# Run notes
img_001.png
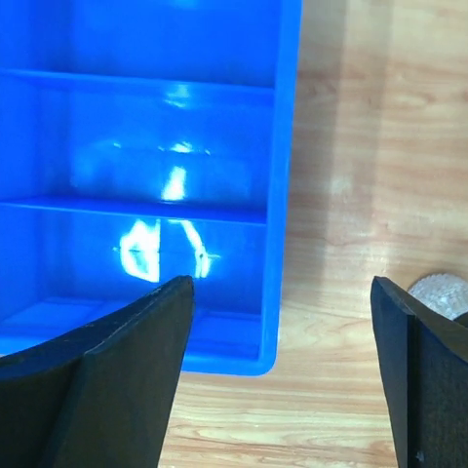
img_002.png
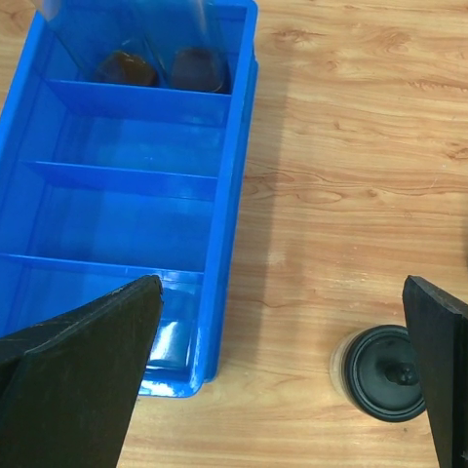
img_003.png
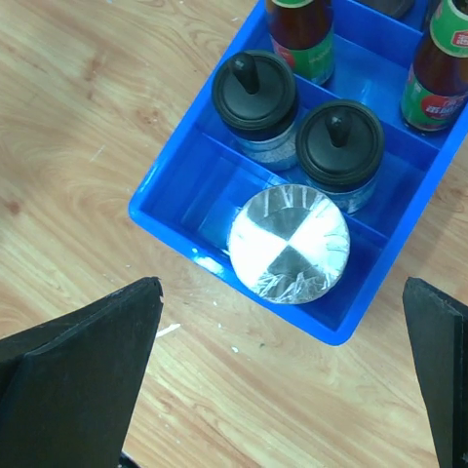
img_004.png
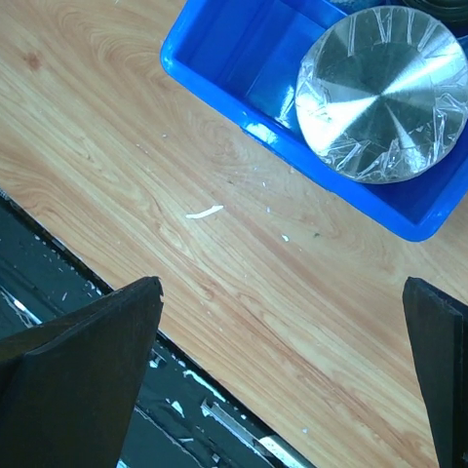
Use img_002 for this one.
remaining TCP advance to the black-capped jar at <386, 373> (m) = 0.023
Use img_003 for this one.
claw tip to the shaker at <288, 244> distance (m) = 0.087
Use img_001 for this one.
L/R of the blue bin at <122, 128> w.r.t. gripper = left
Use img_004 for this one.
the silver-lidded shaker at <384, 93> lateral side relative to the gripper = right
